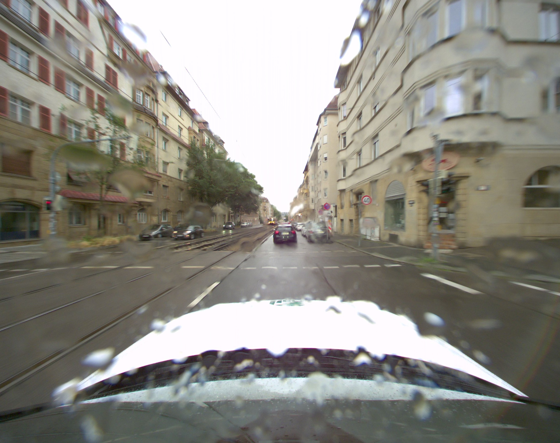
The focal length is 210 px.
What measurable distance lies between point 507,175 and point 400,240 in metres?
5.02

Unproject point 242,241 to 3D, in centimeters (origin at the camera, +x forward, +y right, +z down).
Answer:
(1823, -358, 187)

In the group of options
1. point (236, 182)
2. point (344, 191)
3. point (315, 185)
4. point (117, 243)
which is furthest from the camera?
point (315, 185)

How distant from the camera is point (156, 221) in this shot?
26508mm

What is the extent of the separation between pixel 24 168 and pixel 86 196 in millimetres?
3779

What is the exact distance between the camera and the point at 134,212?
22702mm

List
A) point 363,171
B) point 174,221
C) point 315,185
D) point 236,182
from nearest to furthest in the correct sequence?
point 363,171, point 174,221, point 236,182, point 315,185

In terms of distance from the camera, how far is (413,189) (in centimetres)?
1055

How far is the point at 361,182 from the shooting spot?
18.0 m

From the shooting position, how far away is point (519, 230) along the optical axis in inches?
350

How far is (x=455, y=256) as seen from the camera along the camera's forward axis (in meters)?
7.59

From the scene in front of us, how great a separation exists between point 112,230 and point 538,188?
3067cm

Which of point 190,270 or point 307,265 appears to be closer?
point 190,270

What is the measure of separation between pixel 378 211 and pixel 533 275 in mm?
9726

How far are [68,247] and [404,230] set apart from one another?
62.3 ft

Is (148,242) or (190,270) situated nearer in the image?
(190,270)

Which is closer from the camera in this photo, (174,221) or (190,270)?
(190,270)

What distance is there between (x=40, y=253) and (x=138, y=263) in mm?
7624

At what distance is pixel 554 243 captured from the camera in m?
8.34

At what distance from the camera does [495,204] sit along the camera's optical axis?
29.1ft

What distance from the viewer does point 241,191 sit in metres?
35.2

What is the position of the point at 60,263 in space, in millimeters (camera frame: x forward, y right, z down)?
(8158, -8703, 1652)

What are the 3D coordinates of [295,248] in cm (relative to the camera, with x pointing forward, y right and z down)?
(1252, 71, 166)
